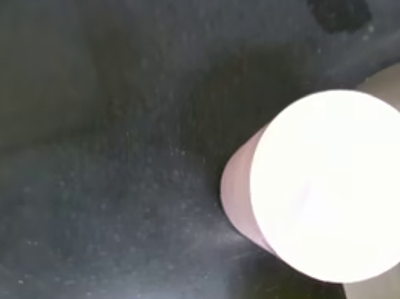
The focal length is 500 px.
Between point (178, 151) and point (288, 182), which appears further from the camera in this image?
point (178, 151)

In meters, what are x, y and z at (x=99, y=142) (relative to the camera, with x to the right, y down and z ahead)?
(-0.056, -0.004, 0.272)

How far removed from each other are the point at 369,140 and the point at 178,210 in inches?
4.42

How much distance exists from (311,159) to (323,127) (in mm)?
14

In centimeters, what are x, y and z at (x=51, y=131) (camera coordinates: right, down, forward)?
(-8.1, -1.0, 26.5)

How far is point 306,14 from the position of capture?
31.1 cm

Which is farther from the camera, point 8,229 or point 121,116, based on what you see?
point 121,116

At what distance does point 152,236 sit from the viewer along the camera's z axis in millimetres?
273

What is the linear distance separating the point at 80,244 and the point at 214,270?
0.07m

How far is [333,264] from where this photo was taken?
0.20m

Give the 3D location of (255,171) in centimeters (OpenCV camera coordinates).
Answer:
(2.1, 0.9, 19.8)

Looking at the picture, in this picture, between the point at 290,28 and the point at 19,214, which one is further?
the point at 290,28

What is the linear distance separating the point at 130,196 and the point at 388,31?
187 mm

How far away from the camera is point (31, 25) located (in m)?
0.27

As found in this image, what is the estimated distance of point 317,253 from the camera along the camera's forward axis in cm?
19.7

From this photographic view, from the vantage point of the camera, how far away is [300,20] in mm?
310

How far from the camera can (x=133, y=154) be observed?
0.905 feet

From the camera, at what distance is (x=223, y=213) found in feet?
0.93

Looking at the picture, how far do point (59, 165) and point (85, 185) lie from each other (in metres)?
0.02

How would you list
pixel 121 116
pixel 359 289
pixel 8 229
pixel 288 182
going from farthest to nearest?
pixel 359 289
pixel 121 116
pixel 8 229
pixel 288 182

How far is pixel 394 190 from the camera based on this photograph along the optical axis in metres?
0.21

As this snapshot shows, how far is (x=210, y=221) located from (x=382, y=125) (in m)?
0.11

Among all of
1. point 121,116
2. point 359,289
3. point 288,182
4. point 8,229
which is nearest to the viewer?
point 288,182
